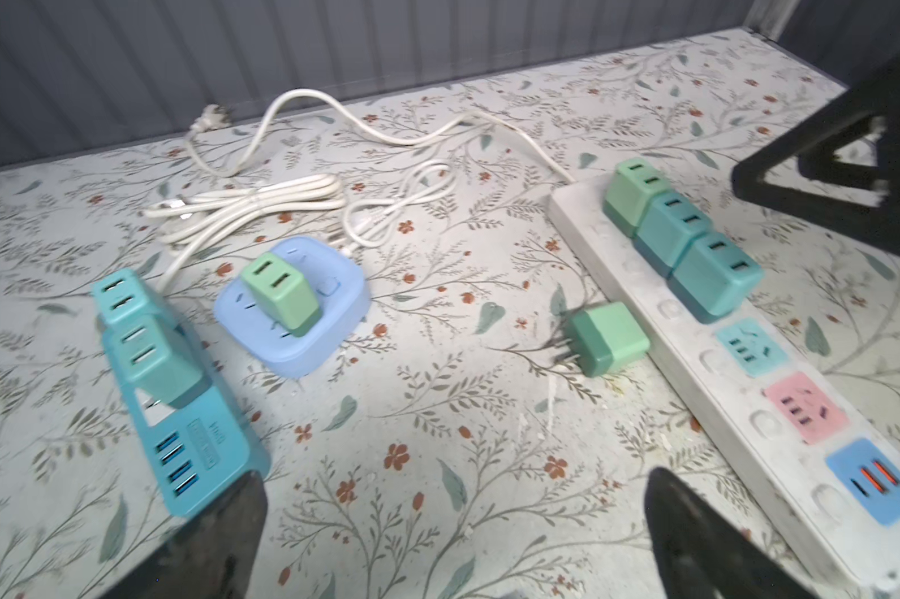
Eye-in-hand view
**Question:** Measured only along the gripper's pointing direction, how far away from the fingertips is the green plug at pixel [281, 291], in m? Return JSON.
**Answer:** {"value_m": 0.153}

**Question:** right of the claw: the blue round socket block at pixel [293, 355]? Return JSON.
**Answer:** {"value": false}

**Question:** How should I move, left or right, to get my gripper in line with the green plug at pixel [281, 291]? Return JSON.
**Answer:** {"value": "left"}

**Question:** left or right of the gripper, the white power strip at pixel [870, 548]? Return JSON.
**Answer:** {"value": "right"}

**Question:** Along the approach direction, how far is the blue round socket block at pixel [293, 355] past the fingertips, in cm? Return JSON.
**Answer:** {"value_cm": 15.7}

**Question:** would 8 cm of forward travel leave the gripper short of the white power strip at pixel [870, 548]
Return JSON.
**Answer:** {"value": false}

